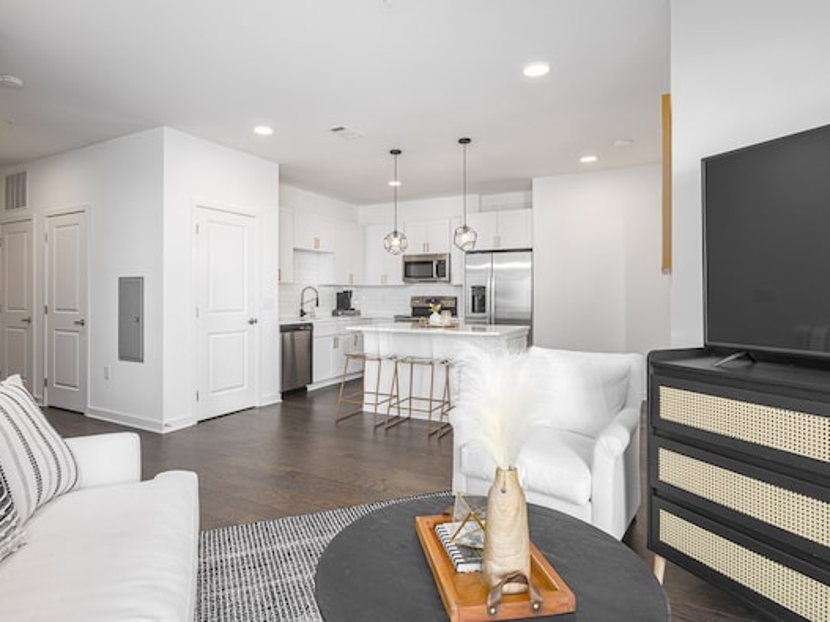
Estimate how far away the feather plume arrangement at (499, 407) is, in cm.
105.2
